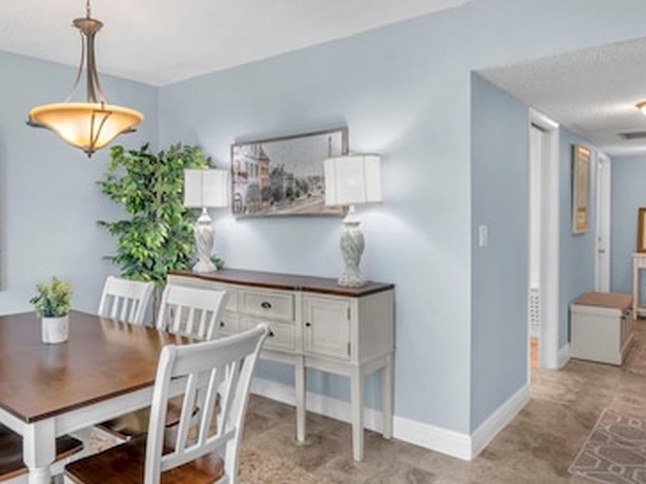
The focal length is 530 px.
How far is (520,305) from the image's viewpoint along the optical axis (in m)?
3.82

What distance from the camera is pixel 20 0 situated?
8.50 feet

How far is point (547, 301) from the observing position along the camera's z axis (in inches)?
189

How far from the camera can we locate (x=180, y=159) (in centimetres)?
394

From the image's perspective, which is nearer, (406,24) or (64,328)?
(64,328)

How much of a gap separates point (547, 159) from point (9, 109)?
422cm

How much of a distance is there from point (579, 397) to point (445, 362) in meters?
1.54

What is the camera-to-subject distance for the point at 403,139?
317 centimetres

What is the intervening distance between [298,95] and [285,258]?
1124mm

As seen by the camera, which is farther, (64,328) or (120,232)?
(120,232)

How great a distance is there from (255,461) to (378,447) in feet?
2.37

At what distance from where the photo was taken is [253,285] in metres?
3.24

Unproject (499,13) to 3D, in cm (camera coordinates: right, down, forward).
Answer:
(88, -117, 283)

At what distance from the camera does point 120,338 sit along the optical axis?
2.22 meters

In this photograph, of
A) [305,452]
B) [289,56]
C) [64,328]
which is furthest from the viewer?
[289,56]

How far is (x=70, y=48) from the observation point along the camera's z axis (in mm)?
3410

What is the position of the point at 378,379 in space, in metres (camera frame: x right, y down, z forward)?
(0.32, 0.84, 3.34)

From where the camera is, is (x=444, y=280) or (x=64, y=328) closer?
(x=64, y=328)

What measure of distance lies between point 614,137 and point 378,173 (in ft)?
11.6

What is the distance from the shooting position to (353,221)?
3119 millimetres

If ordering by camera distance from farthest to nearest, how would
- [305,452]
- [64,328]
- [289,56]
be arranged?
[289,56] → [305,452] → [64,328]

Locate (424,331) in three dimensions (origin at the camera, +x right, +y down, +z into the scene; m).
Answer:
(0.56, 0.51, 3.16)

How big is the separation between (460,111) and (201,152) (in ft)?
6.59
